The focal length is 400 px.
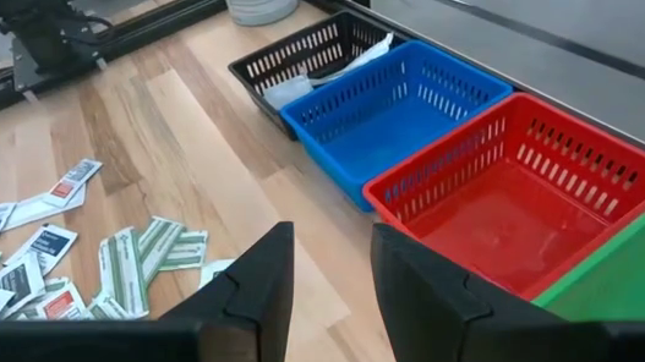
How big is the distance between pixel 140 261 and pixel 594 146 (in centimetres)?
34.8

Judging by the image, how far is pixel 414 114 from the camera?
38.6cm

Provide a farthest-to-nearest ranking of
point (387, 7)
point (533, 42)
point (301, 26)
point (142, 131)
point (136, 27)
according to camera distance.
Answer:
point (387, 7) > point (533, 42) > point (136, 27) > point (301, 26) > point (142, 131)

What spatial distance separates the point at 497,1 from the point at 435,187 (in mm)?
2353

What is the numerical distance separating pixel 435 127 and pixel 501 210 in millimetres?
103

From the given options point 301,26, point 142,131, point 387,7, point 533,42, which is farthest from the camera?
point 387,7

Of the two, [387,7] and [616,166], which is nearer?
[616,166]

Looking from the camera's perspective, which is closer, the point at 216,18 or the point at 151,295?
the point at 151,295

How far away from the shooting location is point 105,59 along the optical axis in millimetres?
564

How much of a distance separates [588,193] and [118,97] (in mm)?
517

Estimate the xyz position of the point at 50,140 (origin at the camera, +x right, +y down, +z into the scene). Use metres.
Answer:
(-0.333, -0.050, 0.459)

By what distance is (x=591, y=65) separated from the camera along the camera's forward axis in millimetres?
1756

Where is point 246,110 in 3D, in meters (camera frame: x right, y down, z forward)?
(-0.086, -0.079, 0.439)

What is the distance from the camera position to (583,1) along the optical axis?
2.096 metres

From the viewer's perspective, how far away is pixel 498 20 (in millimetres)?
2110

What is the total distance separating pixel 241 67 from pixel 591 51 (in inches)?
76.87

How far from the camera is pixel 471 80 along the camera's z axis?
337mm

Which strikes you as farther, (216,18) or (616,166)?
(216,18)

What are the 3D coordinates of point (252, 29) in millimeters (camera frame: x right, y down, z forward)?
(-102, -220, 562)

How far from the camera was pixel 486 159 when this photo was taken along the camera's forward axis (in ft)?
1.058

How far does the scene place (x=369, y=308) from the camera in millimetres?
271

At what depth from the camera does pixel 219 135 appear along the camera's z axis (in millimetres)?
418

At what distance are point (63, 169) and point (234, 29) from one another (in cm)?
30.5
